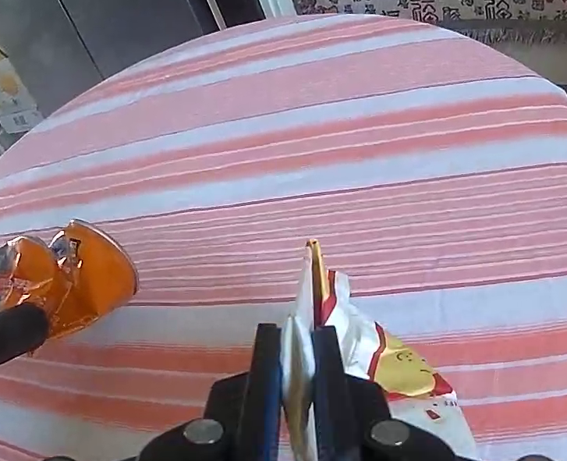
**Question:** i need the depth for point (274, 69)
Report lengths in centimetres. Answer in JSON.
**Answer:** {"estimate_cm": 42.9}

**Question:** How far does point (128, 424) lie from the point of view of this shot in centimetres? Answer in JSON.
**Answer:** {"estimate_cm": 22.1}

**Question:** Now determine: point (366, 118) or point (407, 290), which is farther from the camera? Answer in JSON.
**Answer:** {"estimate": "point (366, 118)"}

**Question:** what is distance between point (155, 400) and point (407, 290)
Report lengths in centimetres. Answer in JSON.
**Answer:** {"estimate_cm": 13.7}

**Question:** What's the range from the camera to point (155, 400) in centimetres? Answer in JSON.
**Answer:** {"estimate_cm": 22.7}

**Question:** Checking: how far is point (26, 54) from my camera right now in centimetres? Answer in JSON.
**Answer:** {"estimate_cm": 123.2}

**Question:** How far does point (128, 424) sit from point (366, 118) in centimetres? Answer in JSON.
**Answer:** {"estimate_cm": 25.0}

